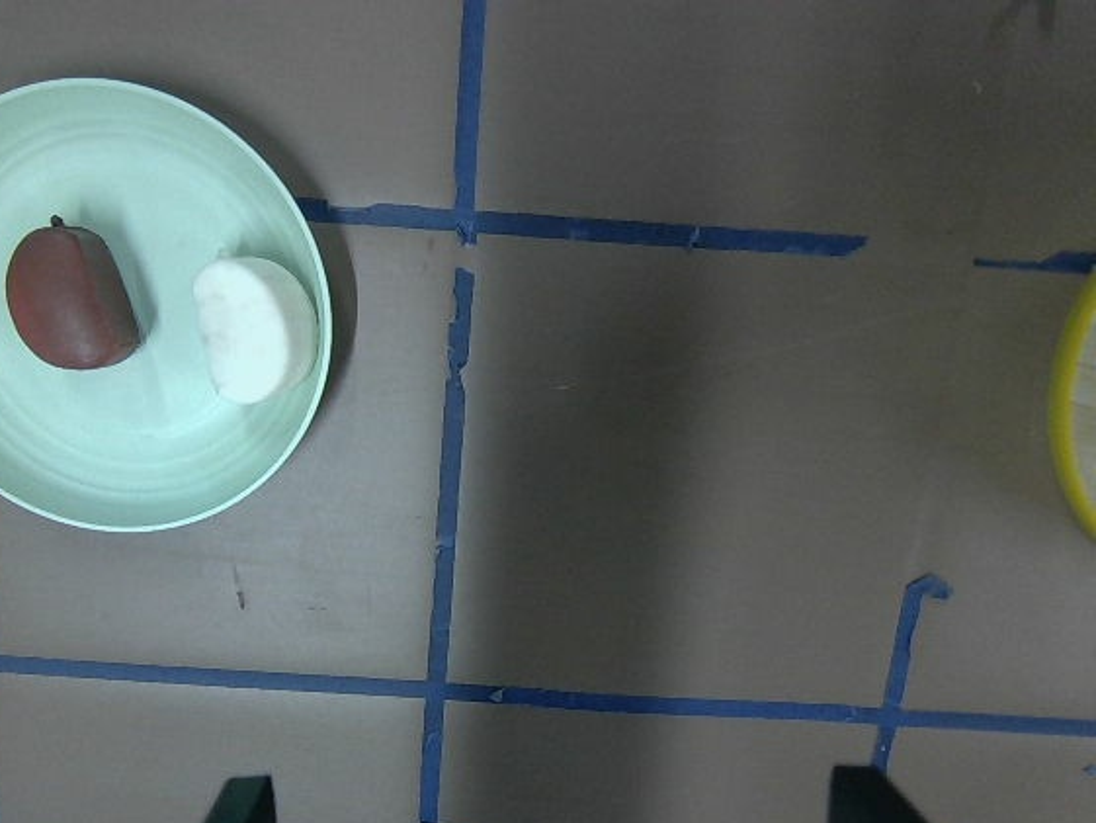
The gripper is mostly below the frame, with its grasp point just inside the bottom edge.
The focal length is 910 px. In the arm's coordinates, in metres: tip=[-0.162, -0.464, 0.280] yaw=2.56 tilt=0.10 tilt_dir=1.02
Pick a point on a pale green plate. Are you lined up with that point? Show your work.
Pale green plate: pixel (126, 448)
Where the gripper would land: (502, 463)
Gap right in the picture: about -0.184 m
Gap up in the picture: about 0.013 m
Picture right, in the arm's axes = (cos(yaw), sin(yaw)) = (cos(2.56), sin(2.56)) = (-0.836, 0.549)
Picture up, in the arm's axes = (-sin(yaw), cos(yaw)) = (-0.549, -0.836)
Move = gap right * picture right + gap up * picture up = -0.184 * (-0.836, 0.549) + 0.013 * (-0.549, -0.836) = (0.147, -0.112) m
New position = tip + move = (-0.162, -0.464) + (0.147, -0.112) = (-0.015, -0.576) m
Length of the move = sqrt(0.147^2 + (-0.112)^2) = 0.185 m
Lined up (within 0.02 m)? 0.185 >= 0.02, so no
